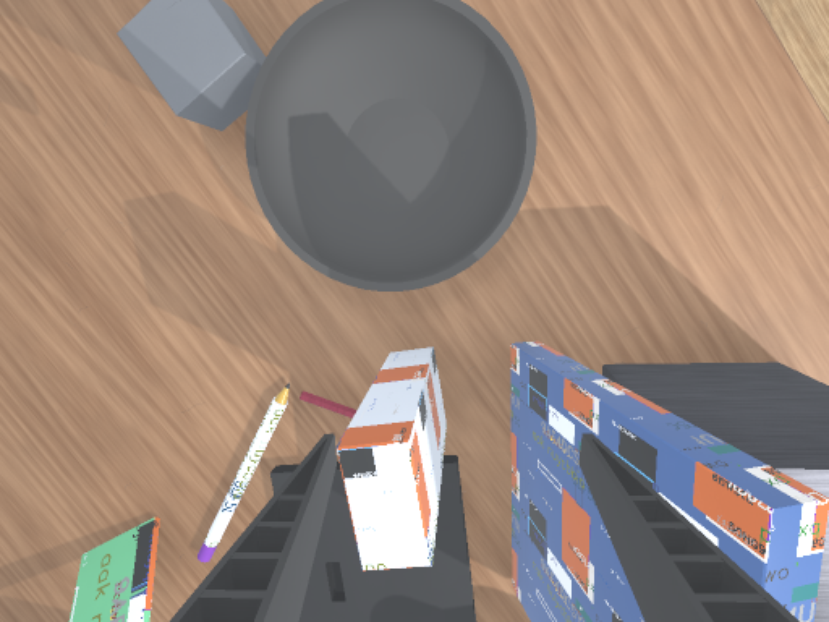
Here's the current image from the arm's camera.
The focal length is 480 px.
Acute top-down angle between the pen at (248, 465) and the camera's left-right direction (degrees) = 62
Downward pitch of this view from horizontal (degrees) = 77
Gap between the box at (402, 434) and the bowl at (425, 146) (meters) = 0.040
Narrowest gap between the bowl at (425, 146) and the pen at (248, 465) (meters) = 0.084
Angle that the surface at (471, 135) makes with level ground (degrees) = 28
